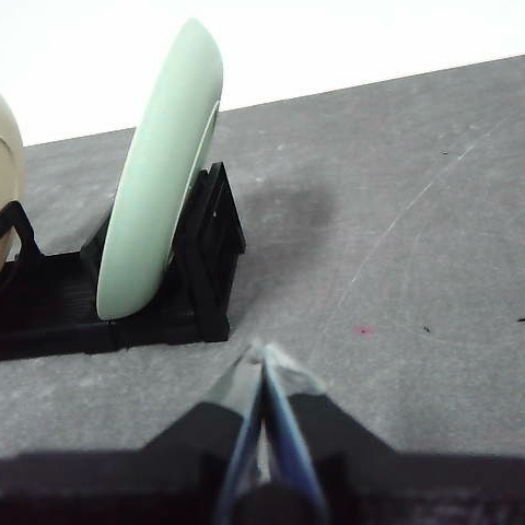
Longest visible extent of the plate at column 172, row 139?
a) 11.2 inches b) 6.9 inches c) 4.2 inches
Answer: b
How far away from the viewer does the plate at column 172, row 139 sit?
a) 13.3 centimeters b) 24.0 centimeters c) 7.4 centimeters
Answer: b
